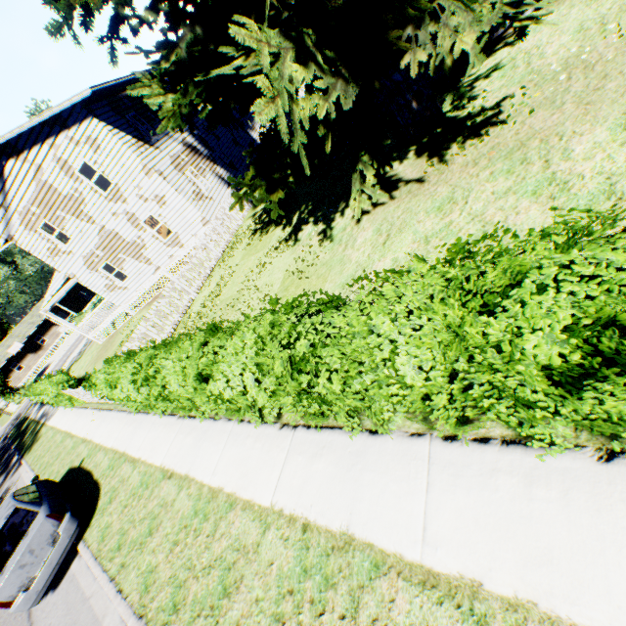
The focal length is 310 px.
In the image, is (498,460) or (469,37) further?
(469,37)

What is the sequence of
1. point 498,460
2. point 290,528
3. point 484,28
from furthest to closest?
point 484,28, point 290,528, point 498,460

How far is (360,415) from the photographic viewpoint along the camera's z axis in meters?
4.29

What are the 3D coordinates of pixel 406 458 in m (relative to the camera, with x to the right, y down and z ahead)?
(1.05, 1.64, 3.53)

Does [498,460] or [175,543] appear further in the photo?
[175,543]

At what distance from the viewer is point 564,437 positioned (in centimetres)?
272

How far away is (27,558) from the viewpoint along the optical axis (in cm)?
666

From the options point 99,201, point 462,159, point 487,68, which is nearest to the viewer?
point 462,159

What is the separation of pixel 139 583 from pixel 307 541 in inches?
145

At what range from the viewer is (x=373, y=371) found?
2.74 metres

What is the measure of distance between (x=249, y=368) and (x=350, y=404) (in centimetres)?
134

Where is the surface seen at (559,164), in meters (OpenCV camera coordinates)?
(3.71, -2.22, 4.70)

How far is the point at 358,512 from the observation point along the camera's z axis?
3533 mm

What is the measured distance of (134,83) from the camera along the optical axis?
16750mm

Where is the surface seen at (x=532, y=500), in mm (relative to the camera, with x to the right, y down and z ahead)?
(1846, 1574, 2631)

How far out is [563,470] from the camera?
2.61 meters

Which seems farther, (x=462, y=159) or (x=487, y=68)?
(x=487, y=68)

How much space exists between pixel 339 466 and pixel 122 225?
18666 millimetres

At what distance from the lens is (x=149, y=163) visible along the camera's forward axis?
606 inches

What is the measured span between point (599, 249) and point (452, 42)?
5102 mm

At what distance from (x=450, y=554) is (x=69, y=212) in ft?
71.2

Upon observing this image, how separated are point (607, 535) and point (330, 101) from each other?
21.0ft

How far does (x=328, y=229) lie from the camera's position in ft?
29.2
